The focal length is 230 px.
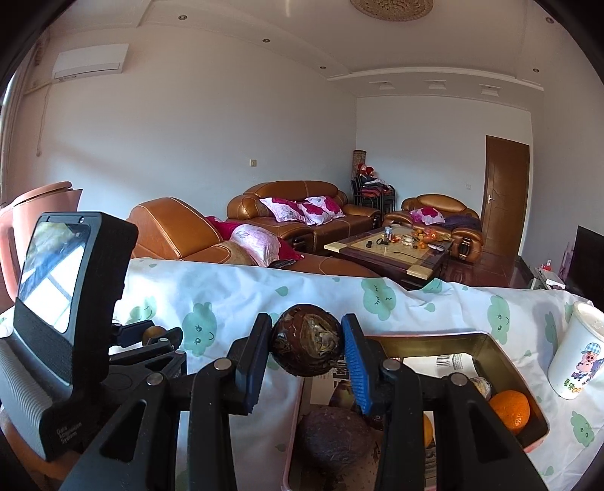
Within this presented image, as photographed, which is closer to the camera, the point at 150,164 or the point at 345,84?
the point at 150,164

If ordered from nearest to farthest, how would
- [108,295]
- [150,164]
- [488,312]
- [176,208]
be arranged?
[108,295]
[488,312]
[176,208]
[150,164]

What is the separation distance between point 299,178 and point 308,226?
129.2 centimetres

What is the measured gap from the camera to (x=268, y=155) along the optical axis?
282.3 cm

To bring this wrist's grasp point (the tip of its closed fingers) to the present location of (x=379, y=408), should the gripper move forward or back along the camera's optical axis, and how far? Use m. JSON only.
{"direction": "back", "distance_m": 0.069}

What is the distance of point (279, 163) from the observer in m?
2.992

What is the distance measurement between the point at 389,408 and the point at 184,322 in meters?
0.255

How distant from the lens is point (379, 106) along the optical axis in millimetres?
3758

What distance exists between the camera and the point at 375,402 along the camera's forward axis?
0.199 feet

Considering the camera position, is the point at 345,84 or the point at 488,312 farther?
the point at 345,84

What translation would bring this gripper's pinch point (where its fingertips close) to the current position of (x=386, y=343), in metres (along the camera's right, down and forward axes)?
(0.078, 0.044, 0.078)

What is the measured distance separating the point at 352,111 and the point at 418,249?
146.33 inches

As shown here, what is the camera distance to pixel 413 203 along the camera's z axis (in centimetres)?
360.1

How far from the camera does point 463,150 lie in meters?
3.075

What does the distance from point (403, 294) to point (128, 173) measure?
7.765 ft

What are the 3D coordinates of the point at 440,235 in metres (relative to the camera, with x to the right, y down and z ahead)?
(1.390, -0.256, 2.077)

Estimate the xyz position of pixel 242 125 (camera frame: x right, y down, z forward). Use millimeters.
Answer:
(-749, -1621, 2401)

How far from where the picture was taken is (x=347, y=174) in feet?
13.997

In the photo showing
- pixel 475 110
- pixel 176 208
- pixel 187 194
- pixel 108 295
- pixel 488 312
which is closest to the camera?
pixel 108 295

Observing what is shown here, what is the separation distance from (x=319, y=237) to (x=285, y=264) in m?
0.995

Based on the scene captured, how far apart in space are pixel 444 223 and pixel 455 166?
131.0 cm

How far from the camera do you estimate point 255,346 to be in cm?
8.9

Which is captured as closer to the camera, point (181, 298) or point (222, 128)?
point (181, 298)

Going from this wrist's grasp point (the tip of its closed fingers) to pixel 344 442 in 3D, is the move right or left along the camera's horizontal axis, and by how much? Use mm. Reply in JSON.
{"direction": "right", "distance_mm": 22}

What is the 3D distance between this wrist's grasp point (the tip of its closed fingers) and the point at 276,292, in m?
0.134

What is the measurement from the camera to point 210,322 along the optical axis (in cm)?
25.0

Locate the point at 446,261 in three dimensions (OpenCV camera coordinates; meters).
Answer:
(1.328, 0.013, 1.891)
